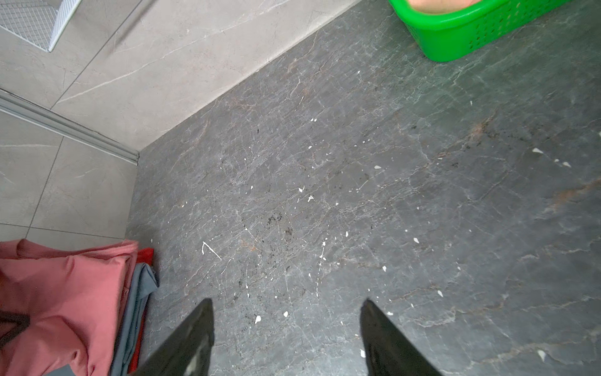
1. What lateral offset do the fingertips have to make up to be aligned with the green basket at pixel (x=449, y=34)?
right by 0.195 meters
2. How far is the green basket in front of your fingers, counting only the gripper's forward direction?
roughly 0.235 meters
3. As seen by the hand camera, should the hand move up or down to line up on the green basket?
up
